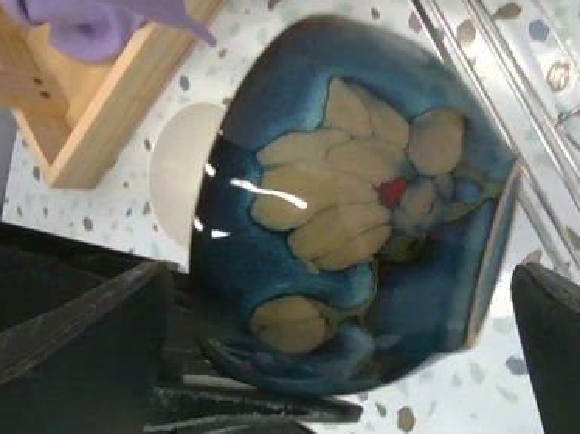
Q1. Determine if the end effector, advanced 22 mm along its pointing direction, would still be short of the dark blue bowl at (348, 228).
A1. no

